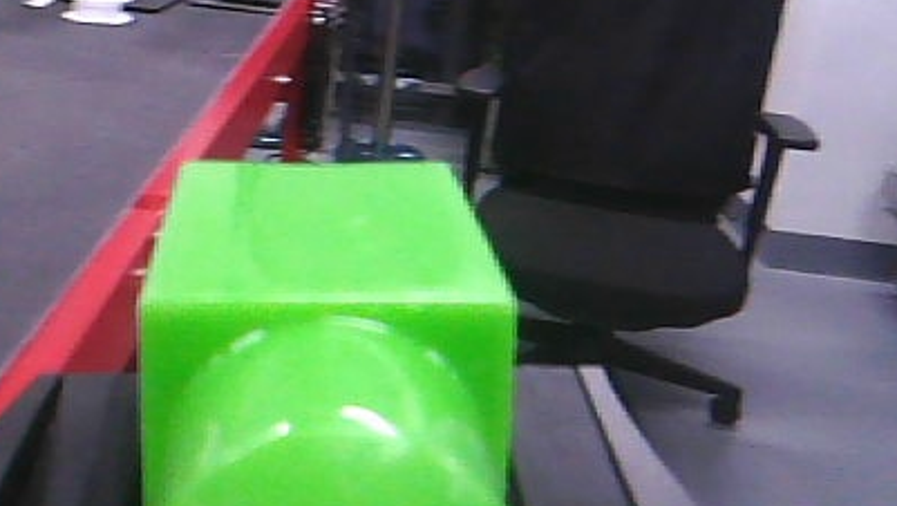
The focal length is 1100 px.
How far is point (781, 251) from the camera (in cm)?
347.8
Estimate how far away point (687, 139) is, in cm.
255.1
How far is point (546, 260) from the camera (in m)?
2.272
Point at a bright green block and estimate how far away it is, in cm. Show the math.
Position in the image: (327, 303)
Endpoints: (144, 440), (509, 436)
Size in the image = sqrt((509 - 144)**2 + (440 - 436)**2) = 365 px
True size ~ 2.9 cm
Depth = focal length * true size / size in the image = 1100 * 2.9 / 365 = 8.7 cm
